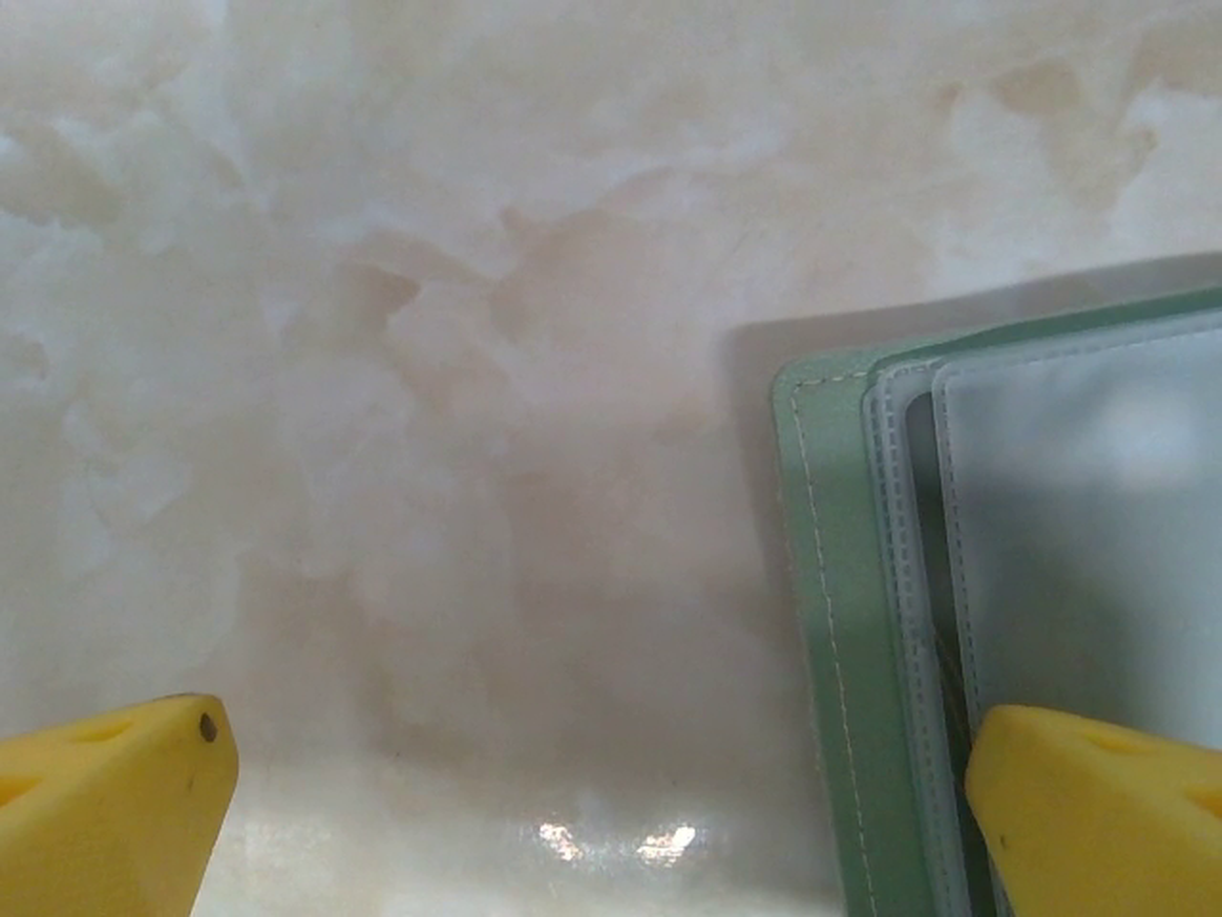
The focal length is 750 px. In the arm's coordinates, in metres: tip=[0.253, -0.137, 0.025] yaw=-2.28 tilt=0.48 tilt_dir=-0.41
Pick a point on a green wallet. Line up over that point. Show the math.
Green wallet: at (1003, 491)
Where the gripper would land: (622, 698)
Gap right in the image ≈ 0.050 m
Gap up in the image ≈ 0.031 m
Image right, in the arm's axes = (cos(yaw), sin(yaw)) = (cos(-2.28), sin(-2.28)) = (-0.651, -0.759)
Image up, in the arm's axes = (-sin(yaw), cos(yaw)) = (0.759, -0.651)
Move = gap right × image right + gap up × image up = 0.050 × (-0.651, -0.759) + 0.031 × (0.759, -0.651) = (-0.009, -0.058) m
Goal = tip + move = (0.253, -0.137) + (-0.009, -0.058) = (0.244, -0.195) m
Length of the move = √((-0.009)² + (-0.058)²) = 0.059 m
Lined up to begin with (within 0.02 m)? 0.059 ≥ 0.02, so no
